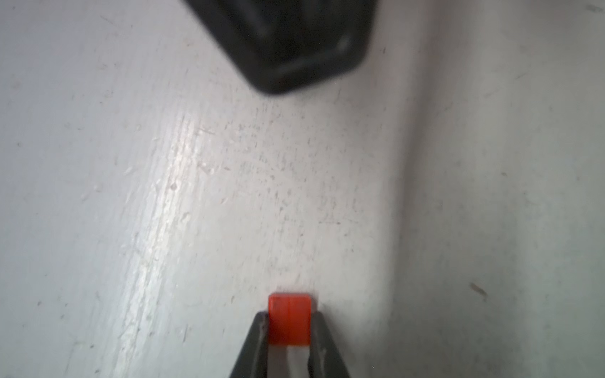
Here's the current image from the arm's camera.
Of the two, the surface at (x=446, y=283) and the surface at (x=478, y=29), the farther is the surface at (x=478, y=29).
Measured from the camera, the surface at (x=467, y=177) is 11.7cm away.
The surface at (x=403, y=144) has a depth from the camera of 11.6cm.
The estimated depth of the surface at (x=8, y=284) from the camera is 9.0cm.
Taking depth into account, the surface at (x=467, y=177) and the surface at (x=446, y=283) are 4.7cm apart.
